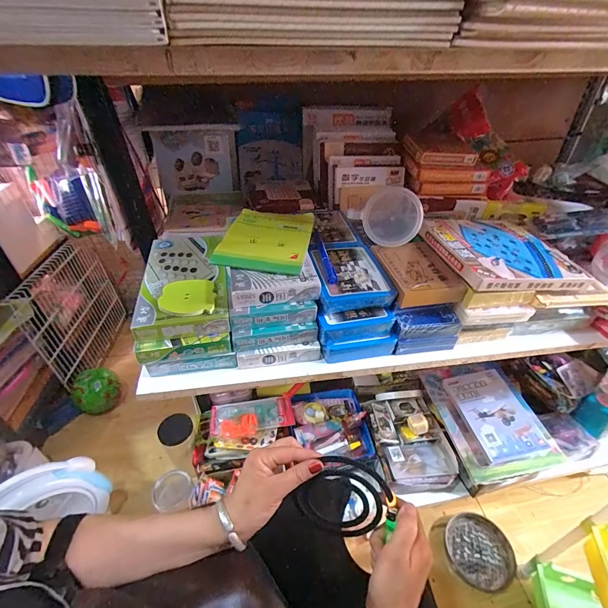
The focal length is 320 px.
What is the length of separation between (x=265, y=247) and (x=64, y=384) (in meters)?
0.941

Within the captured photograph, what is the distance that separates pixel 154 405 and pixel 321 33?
1134 mm

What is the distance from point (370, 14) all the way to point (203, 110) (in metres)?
0.575

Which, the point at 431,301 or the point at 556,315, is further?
the point at 556,315

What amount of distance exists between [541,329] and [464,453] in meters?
0.392

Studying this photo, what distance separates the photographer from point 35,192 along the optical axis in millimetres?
993

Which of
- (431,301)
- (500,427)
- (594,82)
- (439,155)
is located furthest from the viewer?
(594,82)

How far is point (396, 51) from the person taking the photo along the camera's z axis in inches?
9.58

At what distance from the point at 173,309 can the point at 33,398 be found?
0.876 m

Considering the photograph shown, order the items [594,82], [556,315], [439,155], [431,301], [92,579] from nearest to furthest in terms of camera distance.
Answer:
[92,579] < [431,301] < [556,315] < [439,155] < [594,82]

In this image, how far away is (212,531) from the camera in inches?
13.45

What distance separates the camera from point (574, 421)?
0.857 metres

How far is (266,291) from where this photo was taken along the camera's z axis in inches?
15.96

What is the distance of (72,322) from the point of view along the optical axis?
109.7 centimetres

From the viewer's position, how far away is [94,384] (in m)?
0.999

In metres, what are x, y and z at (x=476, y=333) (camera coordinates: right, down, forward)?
(0.263, 0.045, 0.488)

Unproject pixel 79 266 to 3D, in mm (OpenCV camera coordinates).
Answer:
(-814, -135, 1160)

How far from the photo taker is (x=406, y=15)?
0.744 ft

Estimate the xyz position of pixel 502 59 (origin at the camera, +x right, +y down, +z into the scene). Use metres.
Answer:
(0.161, -0.198, 0.260)

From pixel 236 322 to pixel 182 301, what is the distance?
0.077 m

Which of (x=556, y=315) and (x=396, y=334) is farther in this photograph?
(x=556, y=315)

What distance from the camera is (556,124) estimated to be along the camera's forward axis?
1003 millimetres

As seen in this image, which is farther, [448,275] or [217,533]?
[448,275]
